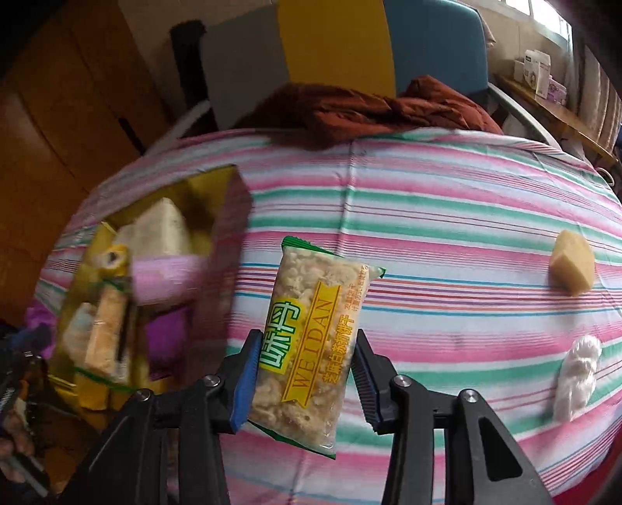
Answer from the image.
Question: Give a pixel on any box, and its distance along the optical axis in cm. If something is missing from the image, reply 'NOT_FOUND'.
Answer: (116, 295), 19.1 centimetres

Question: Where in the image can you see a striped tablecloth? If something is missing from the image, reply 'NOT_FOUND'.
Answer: (446, 241)

